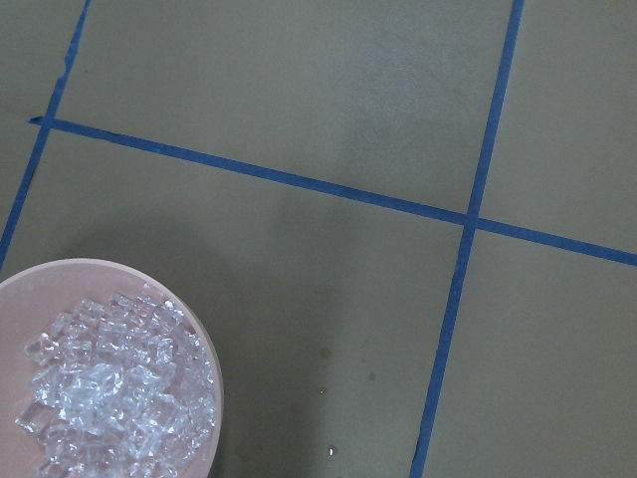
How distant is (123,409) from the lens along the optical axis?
1.141 feet

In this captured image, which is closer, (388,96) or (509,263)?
(509,263)

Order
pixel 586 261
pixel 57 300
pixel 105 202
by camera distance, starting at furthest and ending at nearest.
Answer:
pixel 105 202 → pixel 586 261 → pixel 57 300

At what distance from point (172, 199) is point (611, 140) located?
39.6 cm

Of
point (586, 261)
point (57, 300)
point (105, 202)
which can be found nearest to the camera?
point (57, 300)

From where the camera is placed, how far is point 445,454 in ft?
1.233

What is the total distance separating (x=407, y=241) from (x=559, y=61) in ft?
0.720

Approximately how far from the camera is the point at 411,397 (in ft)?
1.257

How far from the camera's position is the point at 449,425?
379mm

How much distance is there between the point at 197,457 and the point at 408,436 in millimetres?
168

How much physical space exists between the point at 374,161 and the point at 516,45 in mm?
172

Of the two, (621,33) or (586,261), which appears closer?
(586,261)

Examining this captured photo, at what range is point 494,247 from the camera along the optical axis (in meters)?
0.399

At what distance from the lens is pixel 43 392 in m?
0.355

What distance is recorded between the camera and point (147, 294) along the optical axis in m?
0.364

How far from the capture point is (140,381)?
35.4cm

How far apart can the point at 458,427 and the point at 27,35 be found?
0.540 m

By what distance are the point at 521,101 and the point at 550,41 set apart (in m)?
0.066

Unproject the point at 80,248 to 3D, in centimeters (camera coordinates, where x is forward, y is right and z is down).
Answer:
(41.5, -21.6, 1.0)

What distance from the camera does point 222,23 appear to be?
17.37 inches

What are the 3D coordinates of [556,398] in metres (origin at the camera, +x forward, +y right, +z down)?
(0.378, 0.195, 0.133)

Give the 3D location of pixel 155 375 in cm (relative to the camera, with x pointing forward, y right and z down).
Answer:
(35.7, -12.7, 10.7)
